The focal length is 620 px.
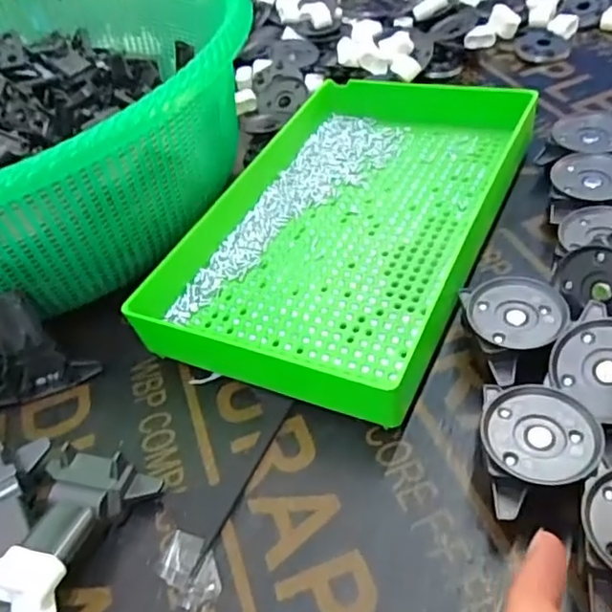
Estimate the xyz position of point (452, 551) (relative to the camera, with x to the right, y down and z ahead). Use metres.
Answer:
(0.056, 0.093, 0.235)

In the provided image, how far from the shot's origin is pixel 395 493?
256 millimetres

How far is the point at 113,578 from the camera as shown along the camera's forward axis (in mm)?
251

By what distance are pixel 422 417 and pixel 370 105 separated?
0.807 feet

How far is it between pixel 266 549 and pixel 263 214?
0.201 meters

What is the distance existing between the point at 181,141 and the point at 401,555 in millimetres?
221

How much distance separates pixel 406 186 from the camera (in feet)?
1.245

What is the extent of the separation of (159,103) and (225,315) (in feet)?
0.363

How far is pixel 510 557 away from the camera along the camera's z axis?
0.758ft

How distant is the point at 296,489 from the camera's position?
26.5 cm

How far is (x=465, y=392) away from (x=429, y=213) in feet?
0.387

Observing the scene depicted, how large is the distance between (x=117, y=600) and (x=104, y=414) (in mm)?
95

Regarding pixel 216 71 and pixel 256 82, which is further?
pixel 256 82

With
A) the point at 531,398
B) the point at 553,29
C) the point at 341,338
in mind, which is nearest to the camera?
the point at 531,398

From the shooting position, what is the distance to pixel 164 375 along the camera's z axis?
32.3 cm

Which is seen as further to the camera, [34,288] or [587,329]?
[34,288]

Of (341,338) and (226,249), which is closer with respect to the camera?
(341,338)

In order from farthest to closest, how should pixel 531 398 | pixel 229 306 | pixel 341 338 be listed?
pixel 229 306, pixel 341 338, pixel 531 398

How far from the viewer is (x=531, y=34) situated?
50.3 centimetres

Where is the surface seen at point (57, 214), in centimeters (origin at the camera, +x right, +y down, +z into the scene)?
(-11.6, -4.3, 28.8)

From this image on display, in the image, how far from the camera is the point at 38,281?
1.009 feet

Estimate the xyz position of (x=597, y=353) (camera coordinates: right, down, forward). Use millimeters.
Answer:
(118, 19, 251)

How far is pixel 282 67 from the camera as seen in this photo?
507mm
